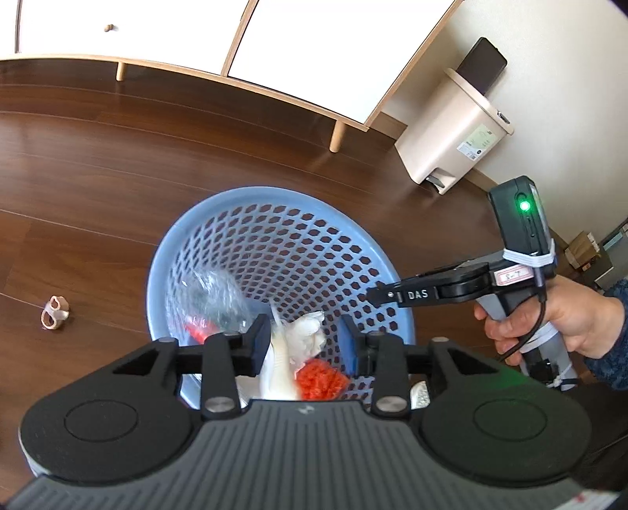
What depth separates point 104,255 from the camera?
1.220 ft

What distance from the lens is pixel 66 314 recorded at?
0.293 m

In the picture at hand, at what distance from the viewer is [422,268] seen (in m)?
0.679

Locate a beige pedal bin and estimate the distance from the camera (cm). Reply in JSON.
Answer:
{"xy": [451, 129], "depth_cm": 78.1}

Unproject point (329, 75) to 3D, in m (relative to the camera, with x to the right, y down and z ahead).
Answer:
(0.047, -0.387, 0.550)

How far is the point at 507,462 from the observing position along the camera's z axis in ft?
0.119

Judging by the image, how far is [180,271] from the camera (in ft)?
0.751

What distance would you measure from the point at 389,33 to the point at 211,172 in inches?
18.55

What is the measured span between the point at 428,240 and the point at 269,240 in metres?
0.581

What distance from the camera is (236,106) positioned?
0.716 m

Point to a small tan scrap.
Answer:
(55,314)

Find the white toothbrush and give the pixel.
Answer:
(280, 359)

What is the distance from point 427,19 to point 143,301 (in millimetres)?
731

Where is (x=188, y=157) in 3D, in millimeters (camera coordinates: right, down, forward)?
(-246, -202, 549)

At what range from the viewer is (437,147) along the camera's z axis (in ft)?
2.752

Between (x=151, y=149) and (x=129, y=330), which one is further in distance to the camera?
(x=151, y=149)

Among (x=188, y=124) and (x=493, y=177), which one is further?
(x=493, y=177)

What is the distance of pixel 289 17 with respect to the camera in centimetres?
43.1

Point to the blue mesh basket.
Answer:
(275, 194)

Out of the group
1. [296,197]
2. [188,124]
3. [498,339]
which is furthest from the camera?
[188,124]

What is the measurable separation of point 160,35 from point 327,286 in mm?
600
